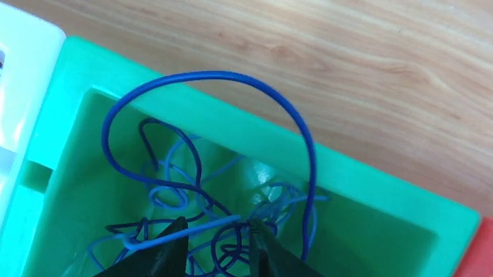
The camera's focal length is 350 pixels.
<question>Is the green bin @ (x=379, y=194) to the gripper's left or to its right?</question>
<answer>right</answer>
